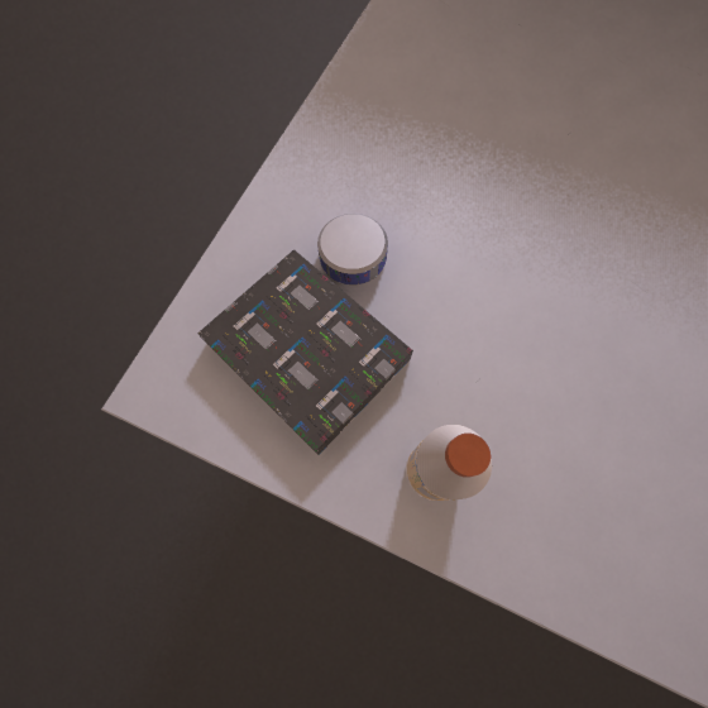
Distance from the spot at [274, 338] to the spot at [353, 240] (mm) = 151
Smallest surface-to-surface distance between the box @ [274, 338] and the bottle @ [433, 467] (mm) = 70
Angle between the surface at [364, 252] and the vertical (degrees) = 90
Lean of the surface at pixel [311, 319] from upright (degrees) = 90
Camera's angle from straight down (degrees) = 20
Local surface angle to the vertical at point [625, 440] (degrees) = 90
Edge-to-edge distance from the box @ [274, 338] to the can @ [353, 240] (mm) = 12
